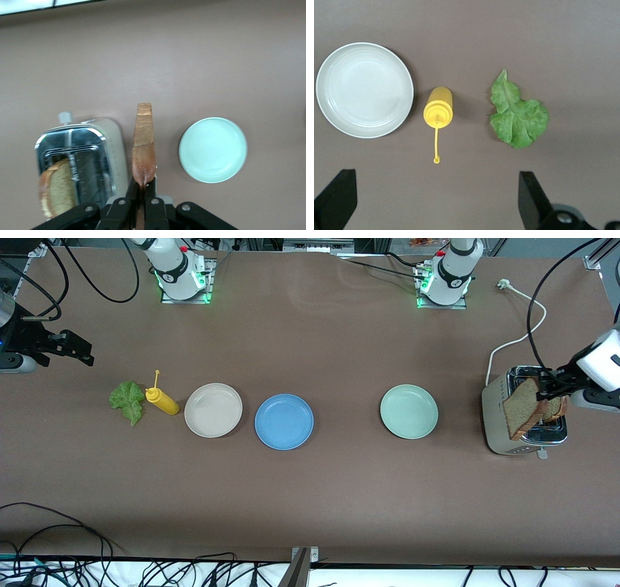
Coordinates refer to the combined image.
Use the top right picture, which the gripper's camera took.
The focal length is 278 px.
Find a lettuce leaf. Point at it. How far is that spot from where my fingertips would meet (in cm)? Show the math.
Where the fingertips would meet: at (440, 177), depth ≈ 16.4 cm
Lettuce leaf: at (516, 115), depth ≈ 58.3 cm
Forward = object depth − fingertip depth = 58.3 − 16.4 = 41.9 cm
Right of the fingertips ≈ 13.3 cm
Down from the fingertips ≈ 2.1 cm
Total distance = √(forward² + right² + down²) = √(41.9² + 13.3² + 2.1²) = 44.0 cm
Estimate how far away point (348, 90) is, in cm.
58.1
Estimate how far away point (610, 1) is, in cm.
56.4
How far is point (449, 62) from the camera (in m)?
0.58
